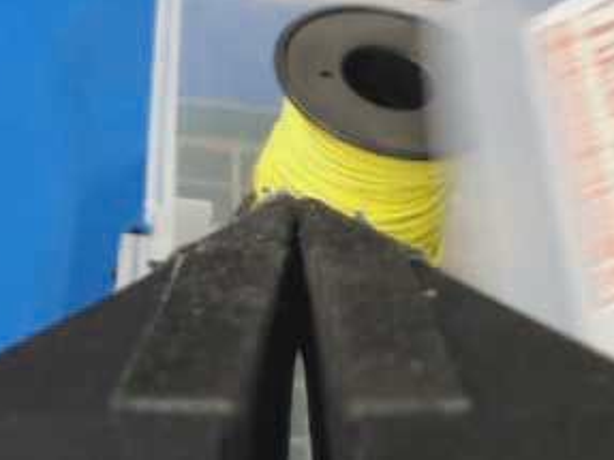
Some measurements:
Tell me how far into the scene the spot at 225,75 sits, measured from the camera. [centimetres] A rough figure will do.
50 centimetres
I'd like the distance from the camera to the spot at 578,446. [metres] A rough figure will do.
0.09 metres
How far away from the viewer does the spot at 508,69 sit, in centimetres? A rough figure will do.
28 centimetres
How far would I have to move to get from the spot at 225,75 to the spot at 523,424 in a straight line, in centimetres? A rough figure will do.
41 centimetres
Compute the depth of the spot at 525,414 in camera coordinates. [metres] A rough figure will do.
0.10 metres
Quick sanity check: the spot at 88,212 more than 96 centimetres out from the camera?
No
